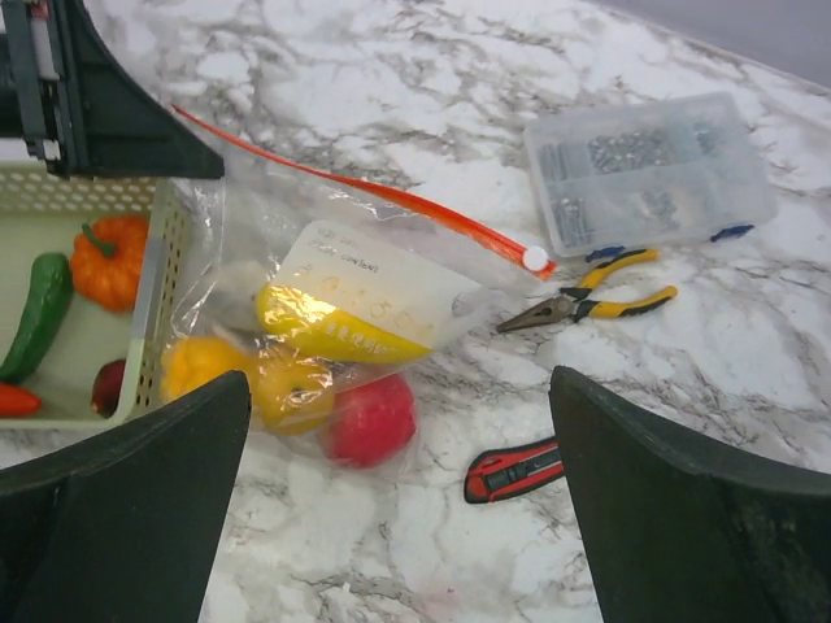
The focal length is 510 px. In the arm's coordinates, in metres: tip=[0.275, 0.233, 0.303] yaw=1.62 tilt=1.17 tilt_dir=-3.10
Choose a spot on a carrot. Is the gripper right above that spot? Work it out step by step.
Carrot: at (18, 403)
Going straight down, the gripper lands at: (411, 438)
Error right in the image ~ -0.297 m
Error up in the image ~ 0.029 m
Image right, in the arm's axes = (cos(yaw), sin(yaw)) = (cos(1.62), sin(1.62)) = (-0.049, 0.999)
Image up, in the arm's axes = (-sin(yaw), cos(yaw)) = (-0.999, -0.049)
Move = error right * image right + error up * image up = -0.297 * (-0.049, 0.999) + 0.029 * (-0.999, -0.049) = (-0.014, -0.298) m
Goal = tip + move = (0.275, 0.233) + (-0.014, -0.298) = (0.261, -0.065) m
Length of the move = sqrt((-0.014)**2 + (-0.298)**2) = 0.298 m
Lined up (within 0.02 m)? 0.298 >= 0.02, so no
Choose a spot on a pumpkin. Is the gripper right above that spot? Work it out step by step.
Pumpkin: at (108, 256)
Going straight down, the gripper lands at: (411, 438)
Error right in the image ~ -0.246 m
Error up in the image ~ 0.147 m
Image right, in the arm's axes = (cos(yaw), sin(yaw)) = (cos(1.62), sin(1.62)) = (-0.049, 0.999)
Image up, in the arm's axes = (-sin(yaw), cos(yaw)) = (-0.999, -0.049)
Move = error right * image right + error up * image up = -0.246 * (-0.049, 0.999) + 0.147 * (-0.999, -0.049) = (-0.135, -0.253) m
Goal = tip + move = (0.275, 0.233) + (-0.135, -0.253) = (0.140, -0.020) m
Length of the move = sqrt((-0.135)**2 + (-0.253)**2) = 0.287 m
Lined up (within 0.02 m)? 0.287 >= 0.02, so no
